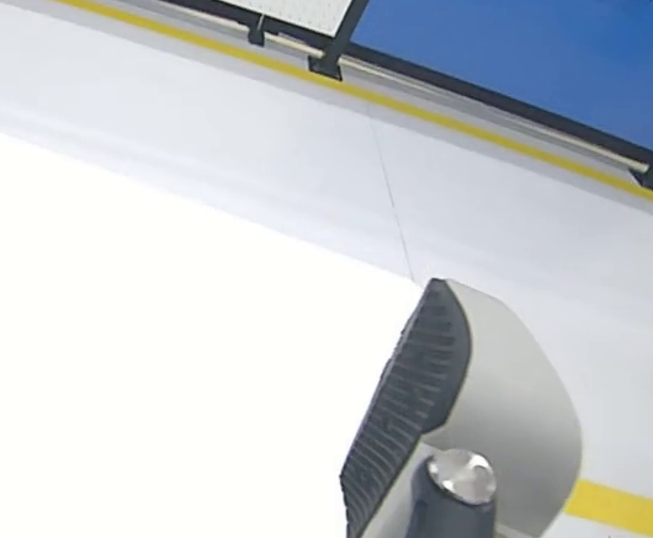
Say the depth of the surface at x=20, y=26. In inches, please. 66.3 in
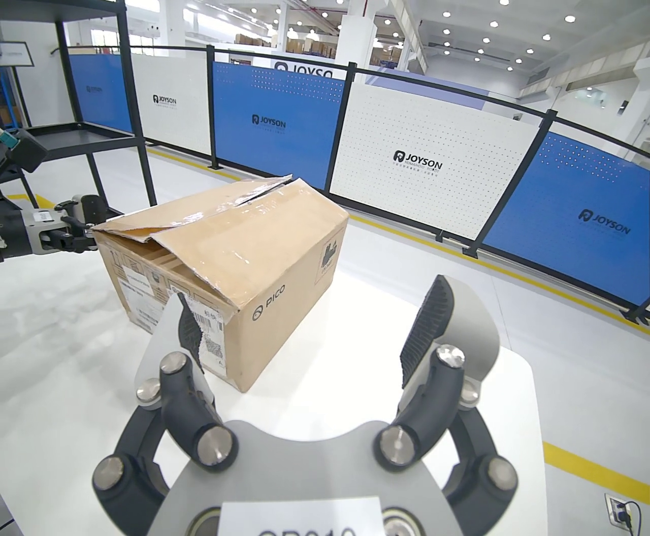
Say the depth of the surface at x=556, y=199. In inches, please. 68.8 in
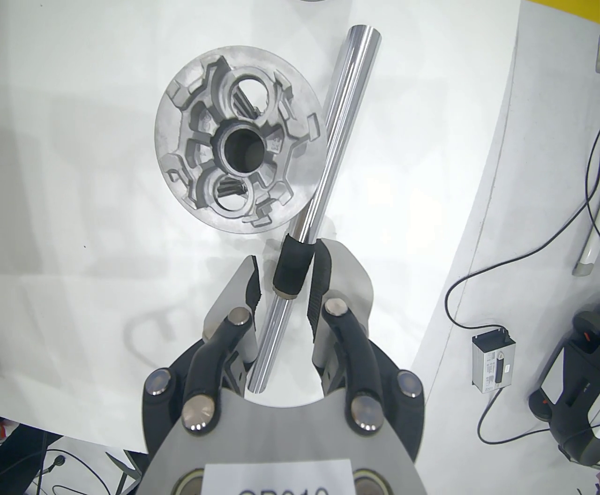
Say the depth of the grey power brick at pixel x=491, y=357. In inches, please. 31.8 in
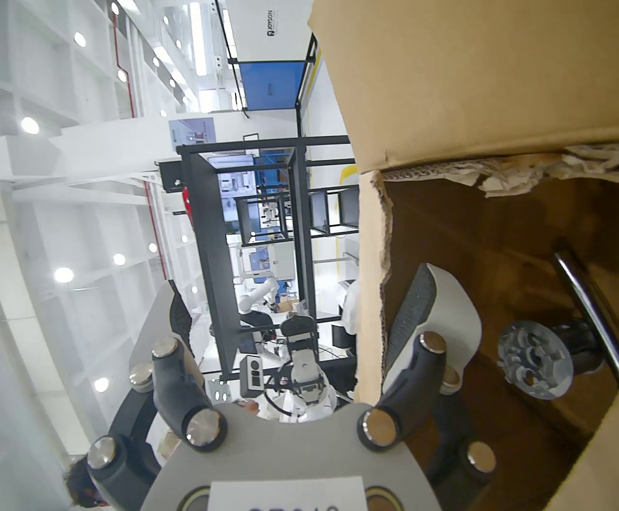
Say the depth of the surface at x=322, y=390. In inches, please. 15.4 in
